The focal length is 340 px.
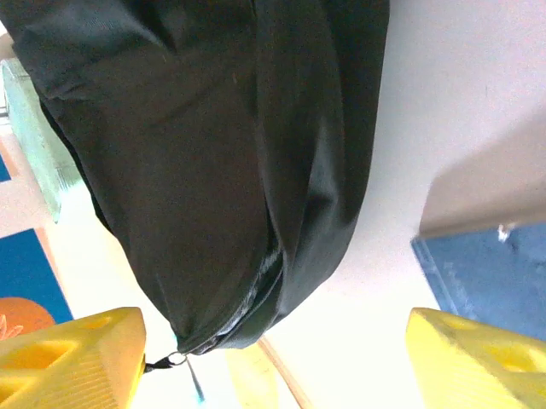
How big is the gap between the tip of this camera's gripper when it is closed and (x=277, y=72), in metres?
0.08

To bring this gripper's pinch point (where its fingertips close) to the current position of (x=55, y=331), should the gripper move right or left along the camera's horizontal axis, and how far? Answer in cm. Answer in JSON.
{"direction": "left", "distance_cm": 5.0}

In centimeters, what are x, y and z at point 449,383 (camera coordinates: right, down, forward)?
(4.0, 4.0, 7.4)

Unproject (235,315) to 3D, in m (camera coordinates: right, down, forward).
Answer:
(-0.017, 0.054, 0.160)

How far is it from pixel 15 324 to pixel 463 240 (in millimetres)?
762

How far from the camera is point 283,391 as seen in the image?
0.38 m

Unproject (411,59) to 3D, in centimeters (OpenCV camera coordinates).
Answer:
(7.1, -7.3, 16.7)

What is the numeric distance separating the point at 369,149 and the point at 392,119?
0.04 meters

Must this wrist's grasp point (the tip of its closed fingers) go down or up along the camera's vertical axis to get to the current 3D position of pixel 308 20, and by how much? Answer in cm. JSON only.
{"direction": "up", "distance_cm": 10.0}

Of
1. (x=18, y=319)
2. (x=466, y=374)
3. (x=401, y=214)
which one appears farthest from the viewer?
(x=18, y=319)

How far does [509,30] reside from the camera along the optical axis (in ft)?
0.45

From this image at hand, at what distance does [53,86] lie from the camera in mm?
258

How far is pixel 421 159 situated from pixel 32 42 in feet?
0.92

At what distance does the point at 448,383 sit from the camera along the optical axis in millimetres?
74

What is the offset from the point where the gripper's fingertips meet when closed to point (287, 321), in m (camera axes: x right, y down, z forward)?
(0.016, 0.083, 0.236)

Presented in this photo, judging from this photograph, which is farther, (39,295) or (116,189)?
(39,295)

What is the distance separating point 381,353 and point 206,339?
0.15 m

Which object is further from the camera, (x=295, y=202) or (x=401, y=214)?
(x=401, y=214)

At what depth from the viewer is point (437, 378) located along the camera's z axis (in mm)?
79

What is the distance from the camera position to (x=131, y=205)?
0.779ft

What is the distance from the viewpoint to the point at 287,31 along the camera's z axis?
0.12 m

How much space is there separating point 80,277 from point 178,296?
617 millimetres

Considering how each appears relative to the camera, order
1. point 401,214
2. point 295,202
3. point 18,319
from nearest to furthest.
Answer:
point 295,202, point 401,214, point 18,319

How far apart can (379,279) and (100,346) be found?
0.19 meters

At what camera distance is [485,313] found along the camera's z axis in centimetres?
17.5

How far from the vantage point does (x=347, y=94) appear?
0.15 meters

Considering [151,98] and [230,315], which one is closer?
[230,315]
